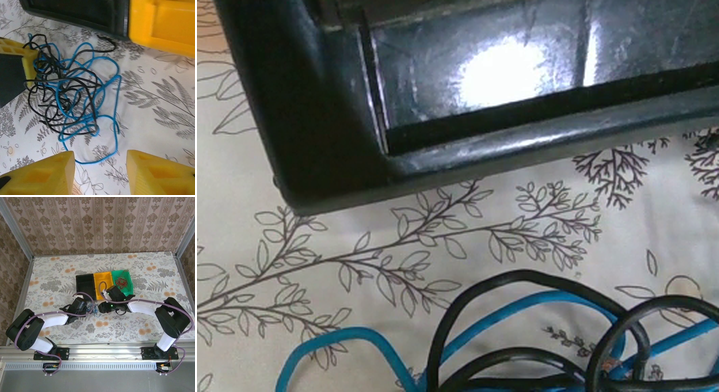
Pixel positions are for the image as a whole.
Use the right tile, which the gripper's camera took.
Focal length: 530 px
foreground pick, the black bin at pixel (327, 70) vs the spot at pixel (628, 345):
black bin at pixel (327, 70)
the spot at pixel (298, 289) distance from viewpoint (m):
0.10
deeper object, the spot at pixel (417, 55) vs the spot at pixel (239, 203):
spot at pixel (239, 203)
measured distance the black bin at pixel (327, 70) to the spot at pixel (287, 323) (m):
0.05
